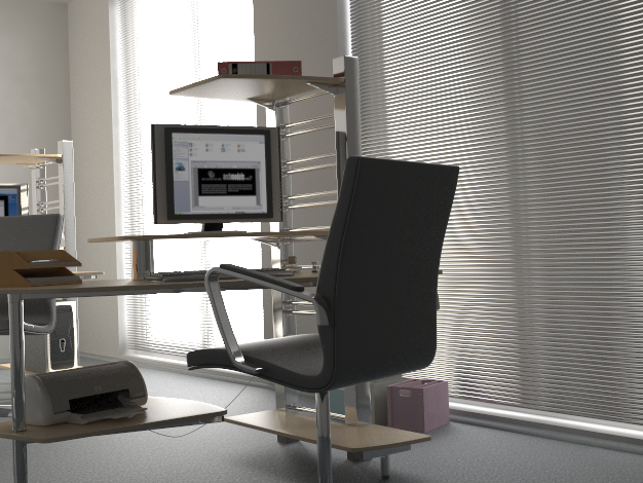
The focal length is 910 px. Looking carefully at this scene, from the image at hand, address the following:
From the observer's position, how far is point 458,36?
4.29m

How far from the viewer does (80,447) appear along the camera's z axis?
3.92 m

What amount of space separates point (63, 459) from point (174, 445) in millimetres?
470

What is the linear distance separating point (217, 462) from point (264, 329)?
6.46 feet

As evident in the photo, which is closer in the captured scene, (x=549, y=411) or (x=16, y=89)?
(x=549, y=411)

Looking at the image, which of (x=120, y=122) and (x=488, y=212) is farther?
(x=120, y=122)

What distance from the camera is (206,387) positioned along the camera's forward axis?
5.55 m

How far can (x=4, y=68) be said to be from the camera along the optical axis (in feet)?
24.2

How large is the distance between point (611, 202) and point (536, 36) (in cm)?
81

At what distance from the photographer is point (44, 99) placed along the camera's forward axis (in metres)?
7.58

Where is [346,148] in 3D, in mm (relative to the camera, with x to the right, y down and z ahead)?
(97, -358, 3511)

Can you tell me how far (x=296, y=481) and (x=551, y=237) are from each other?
1527 millimetres

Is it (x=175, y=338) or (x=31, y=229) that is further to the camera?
(x=175, y=338)

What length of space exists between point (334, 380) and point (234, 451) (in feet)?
5.20

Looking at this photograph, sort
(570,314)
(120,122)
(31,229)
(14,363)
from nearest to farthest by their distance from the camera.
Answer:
(14,363) < (570,314) < (31,229) < (120,122)

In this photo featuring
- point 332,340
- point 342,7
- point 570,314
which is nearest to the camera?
point 332,340

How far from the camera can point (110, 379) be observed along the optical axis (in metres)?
3.12

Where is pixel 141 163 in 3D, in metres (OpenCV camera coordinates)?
(-1.41, -0.61, 7.11)

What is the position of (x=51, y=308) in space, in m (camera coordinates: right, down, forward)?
(-1.33, 0.33, 4.47)

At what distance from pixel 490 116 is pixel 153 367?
3.46 meters

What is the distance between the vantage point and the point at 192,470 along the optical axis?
3450mm

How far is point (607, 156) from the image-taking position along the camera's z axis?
3673mm

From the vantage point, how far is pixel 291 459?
3.57 meters
